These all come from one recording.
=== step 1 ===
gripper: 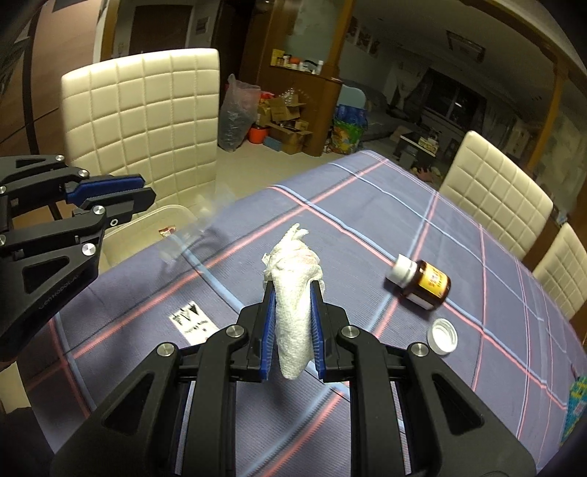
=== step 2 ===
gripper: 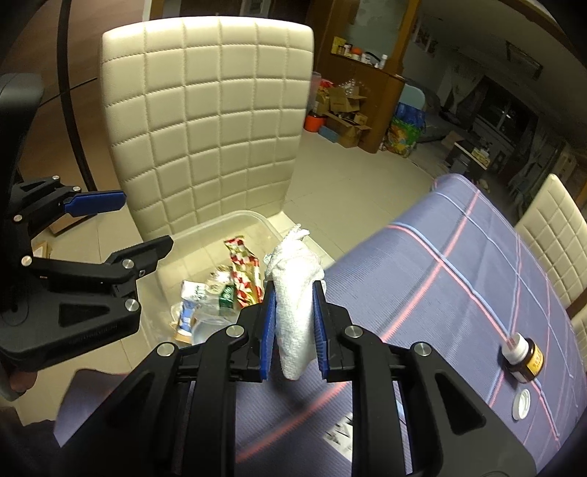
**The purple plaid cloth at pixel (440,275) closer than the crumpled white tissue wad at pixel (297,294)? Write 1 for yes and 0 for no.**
0

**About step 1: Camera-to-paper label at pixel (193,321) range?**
0.160 meters.

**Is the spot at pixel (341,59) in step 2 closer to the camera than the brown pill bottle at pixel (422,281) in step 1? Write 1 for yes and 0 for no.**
0

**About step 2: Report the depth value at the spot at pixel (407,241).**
0.231 meters.

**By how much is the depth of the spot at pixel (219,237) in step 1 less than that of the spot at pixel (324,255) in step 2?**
0.365 meters.

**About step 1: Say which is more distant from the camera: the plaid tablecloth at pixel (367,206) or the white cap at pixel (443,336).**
The plaid tablecloth.

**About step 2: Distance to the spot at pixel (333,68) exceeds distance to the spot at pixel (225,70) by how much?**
1.602 meters.

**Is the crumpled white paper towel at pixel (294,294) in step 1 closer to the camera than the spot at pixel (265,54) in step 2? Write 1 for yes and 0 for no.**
1

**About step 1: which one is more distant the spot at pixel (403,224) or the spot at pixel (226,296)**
The spot at pixel (403,224).

